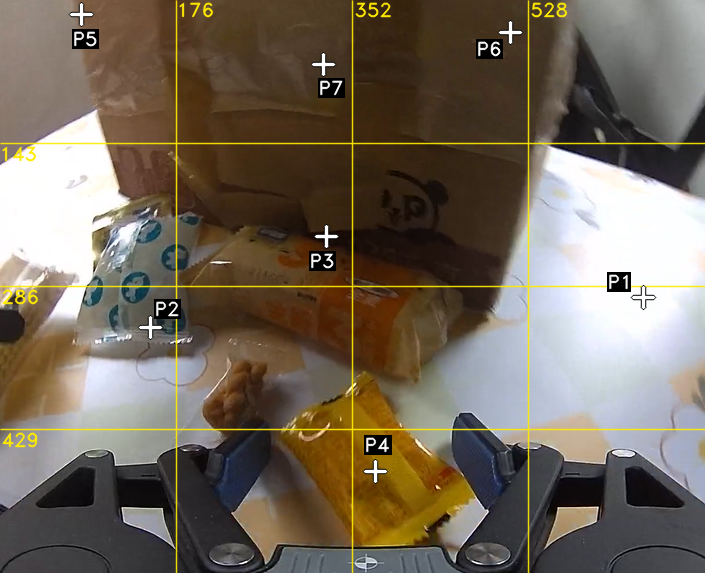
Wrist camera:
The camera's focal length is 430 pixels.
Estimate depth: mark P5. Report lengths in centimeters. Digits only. 19.0
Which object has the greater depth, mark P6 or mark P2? mark P2
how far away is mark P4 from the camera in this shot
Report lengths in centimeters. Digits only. 13.4
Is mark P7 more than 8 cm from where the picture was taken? yes
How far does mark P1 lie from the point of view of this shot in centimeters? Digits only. 21.9
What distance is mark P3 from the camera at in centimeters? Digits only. 21.6
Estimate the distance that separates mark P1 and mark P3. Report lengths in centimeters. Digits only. 18.9
